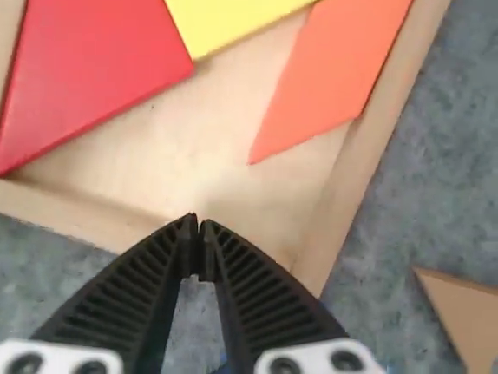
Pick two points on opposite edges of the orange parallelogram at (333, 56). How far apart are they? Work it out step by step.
Physical size: about 2.7 cm
Endpoints: (296, 40), (377, 77)
Size in pixels = sqrt((377 - 296)^2 + (77 - 40)^2) = 89 px
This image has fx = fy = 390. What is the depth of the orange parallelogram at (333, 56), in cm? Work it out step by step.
Depth = focal length * physical size / size in pixels = 390 * 2.7 / 89 = 11.8 cm
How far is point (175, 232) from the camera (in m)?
0.110
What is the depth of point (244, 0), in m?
0.110
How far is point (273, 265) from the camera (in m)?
0.100
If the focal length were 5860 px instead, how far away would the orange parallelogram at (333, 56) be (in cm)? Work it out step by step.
Depth = focal length * physical size / size in pixels = 5860 * 2.7 / 89 = 177.8 cm
